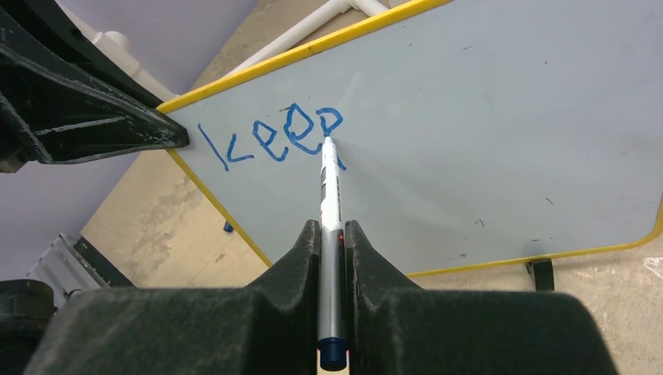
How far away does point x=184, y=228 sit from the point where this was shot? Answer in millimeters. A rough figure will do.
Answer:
around 484 millimetres
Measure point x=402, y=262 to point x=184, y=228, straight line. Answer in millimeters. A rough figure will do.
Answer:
around 340 millimetres
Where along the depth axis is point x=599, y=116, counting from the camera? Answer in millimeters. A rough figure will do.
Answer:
around 169 millimetres
